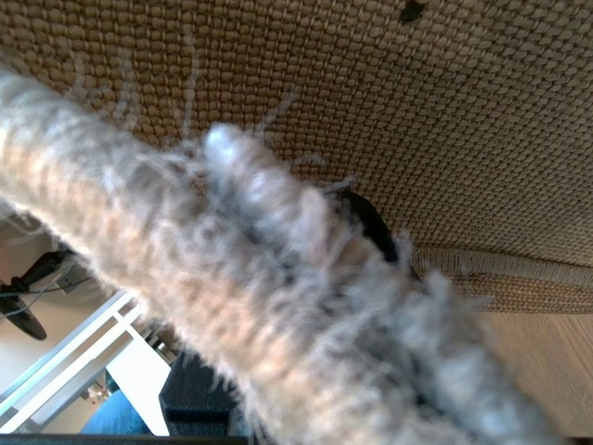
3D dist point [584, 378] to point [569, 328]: 88 mm
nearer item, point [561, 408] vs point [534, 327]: point [534, 327]
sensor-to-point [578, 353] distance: 450 mm
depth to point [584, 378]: 473 mm
